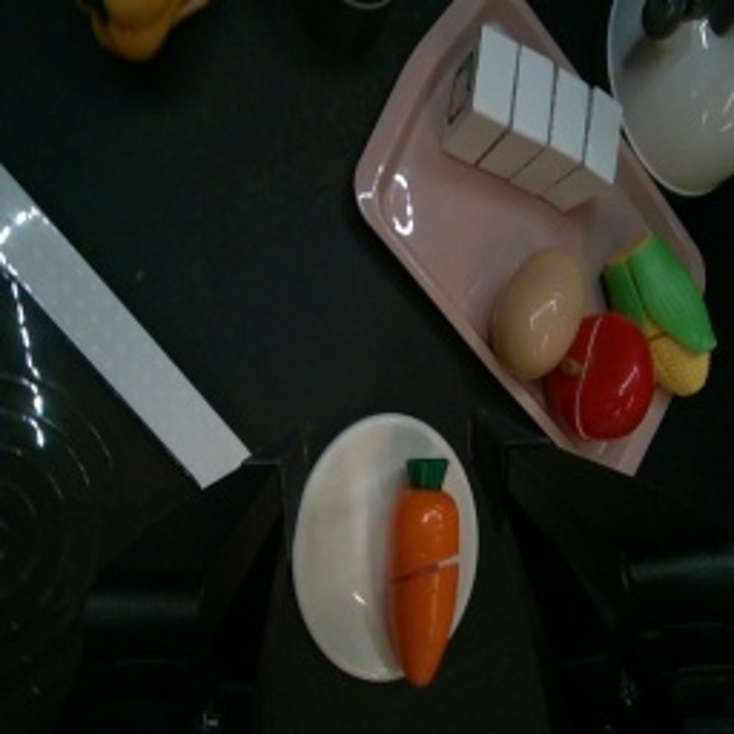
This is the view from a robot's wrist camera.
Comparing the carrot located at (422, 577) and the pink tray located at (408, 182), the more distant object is the pink tray.
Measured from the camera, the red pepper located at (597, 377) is 23.2 centimeters away.
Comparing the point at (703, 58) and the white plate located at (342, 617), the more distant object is the point at (703, 58).
